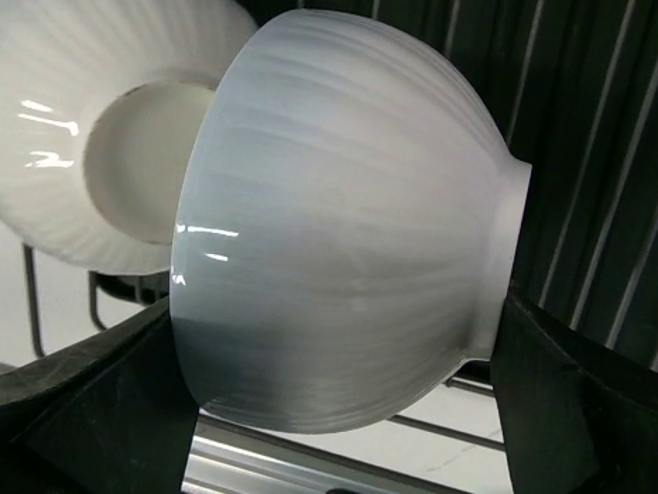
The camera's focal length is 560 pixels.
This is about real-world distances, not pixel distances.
the spot at (401, 419) → the spot at (441, 93) length = 270 millimetres.
nearer item, the spot at (242, 120) vs the spot at (609, 198) = The spot at (242, 120).
range to the spot at (609, 27) = 211 millimetres.
the spot at (441, 93) distance to camera = 121 millimetres.
the spot at (239, 282) distance from the spot at (93, 441) = 37 millimetres.
direct distance the spot at (609, 27)–the spot at (242, 120) = 175 millimetres.
